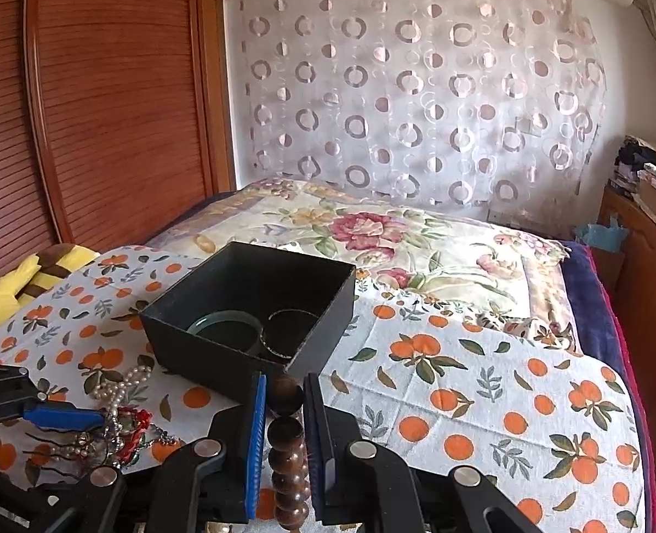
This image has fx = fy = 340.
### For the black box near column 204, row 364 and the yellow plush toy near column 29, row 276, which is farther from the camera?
The yellow plush toy.

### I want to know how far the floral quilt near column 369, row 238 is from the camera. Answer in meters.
Around 1.109 metres.

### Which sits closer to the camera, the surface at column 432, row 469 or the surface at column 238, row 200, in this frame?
The surface at column 432, row 469.

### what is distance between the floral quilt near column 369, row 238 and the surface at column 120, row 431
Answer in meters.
Around 0.992 metres.

